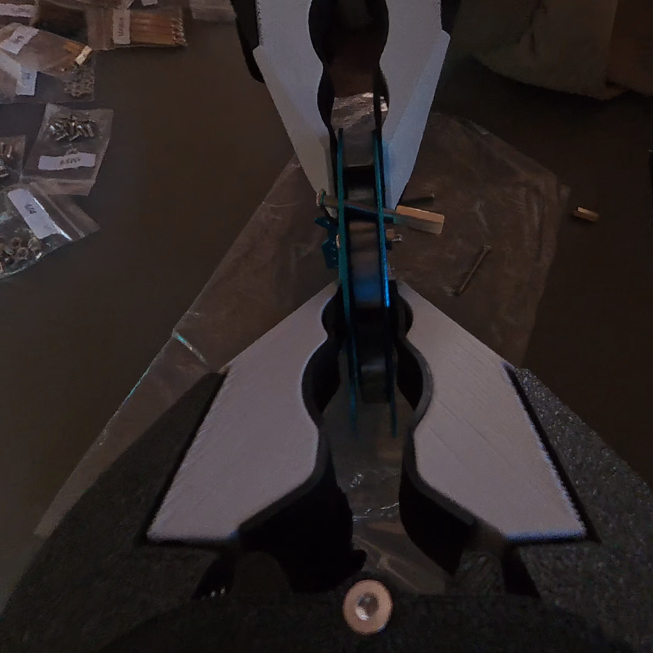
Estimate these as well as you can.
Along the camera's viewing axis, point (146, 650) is 5.0 centimeters out.
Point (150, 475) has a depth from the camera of 7.6 centimeters.
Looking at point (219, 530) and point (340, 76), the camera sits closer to point (219, 530).
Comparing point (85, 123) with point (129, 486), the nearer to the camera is point (129, 486).
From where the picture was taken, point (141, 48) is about 30.7 centimeters away.
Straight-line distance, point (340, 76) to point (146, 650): 21.9 centimeters.
